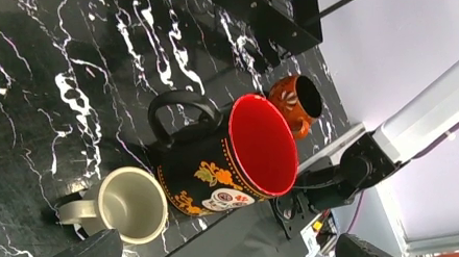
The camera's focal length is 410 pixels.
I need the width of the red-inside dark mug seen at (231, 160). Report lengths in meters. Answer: Approximately 0.102 m.
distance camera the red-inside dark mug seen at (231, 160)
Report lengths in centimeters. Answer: It's 36.6 cm away.
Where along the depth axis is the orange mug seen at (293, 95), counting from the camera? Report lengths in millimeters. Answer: About 577 mm.
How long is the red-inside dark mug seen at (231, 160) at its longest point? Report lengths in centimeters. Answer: 14.5 cm.
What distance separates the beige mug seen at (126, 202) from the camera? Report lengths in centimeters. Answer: 38.6 cm, roughly.
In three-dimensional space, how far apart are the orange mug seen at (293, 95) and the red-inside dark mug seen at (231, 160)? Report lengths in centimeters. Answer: Around 25.2 cm, point to point.
